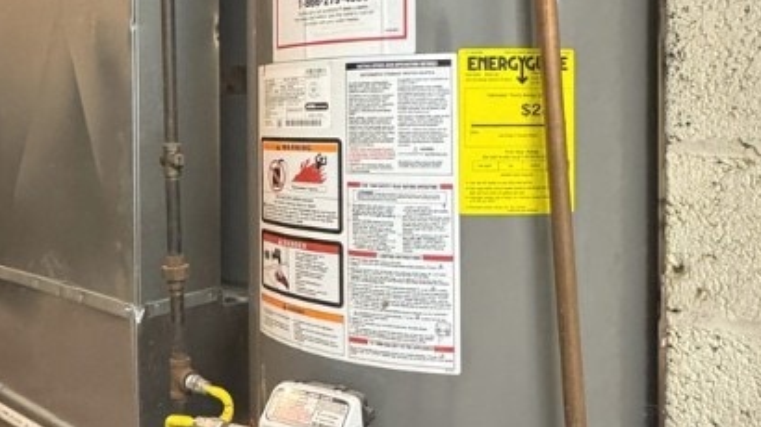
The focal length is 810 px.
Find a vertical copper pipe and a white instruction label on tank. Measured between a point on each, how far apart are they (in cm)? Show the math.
Vertical copper pipe: at (567, 323), depth: about 94.5 cm
White instruction label on tank: at (361, 210), depth: about 101.7 cm
Offset across the image: about 26.6 cm
Depth offset = 101.7 - 94.5 = 7.2 cm
Total distance = sqrt(offset across the image^2 + depth offset^2) = sqrt(26.6^2 + 7.2^2) = 27.6 cm
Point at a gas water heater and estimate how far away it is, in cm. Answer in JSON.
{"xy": [453, 203], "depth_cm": 97.8}
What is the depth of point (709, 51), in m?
0.989
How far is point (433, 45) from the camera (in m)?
0.974
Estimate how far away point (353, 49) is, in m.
1.014
